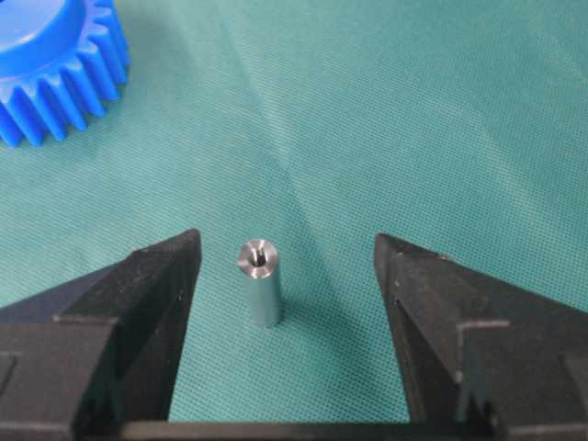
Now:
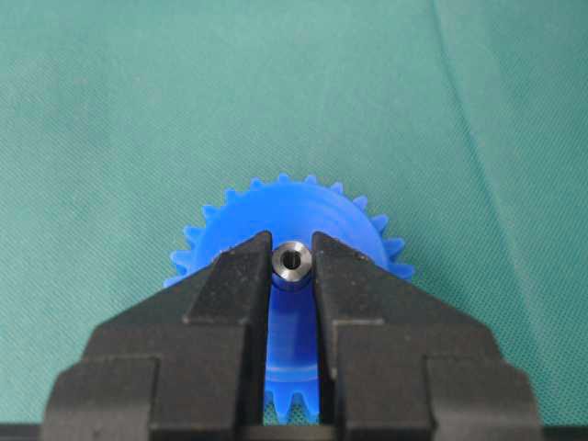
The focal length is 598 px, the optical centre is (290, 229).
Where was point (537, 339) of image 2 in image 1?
[240, 52]
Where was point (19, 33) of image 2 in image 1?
out of view
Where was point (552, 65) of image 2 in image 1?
out of view
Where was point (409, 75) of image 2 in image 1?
out of view
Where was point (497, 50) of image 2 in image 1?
out of view
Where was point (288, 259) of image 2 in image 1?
moved
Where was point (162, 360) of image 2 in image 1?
on the gripper
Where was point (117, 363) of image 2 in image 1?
on the gripper
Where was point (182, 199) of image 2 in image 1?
out of view
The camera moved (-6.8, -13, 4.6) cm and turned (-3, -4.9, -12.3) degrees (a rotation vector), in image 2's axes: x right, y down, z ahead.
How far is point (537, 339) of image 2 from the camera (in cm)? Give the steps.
Same point in image 1: (240, 52)
Lens distortion: small
Without the rotation = (240, 52) rotated by (3, 4.9, 12.3) degrees = (333, 17)
Parallax in y = 17 - 339 = -322 px
Pixels from centre = 17 - 229 = -212 px
Depth = (focal length * move down - pixels from centre * move ahead) / parallax = (598 * (-13) - (-212) * 4.6) / (-322) = (-7774 - (-975.2)) / (-322) = -6798.8 / (-322) = 21.1 cm
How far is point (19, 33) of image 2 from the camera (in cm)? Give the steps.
Same point in image 1: out of view, so can't triangulate
Estimated depth ~ 26.3 cm
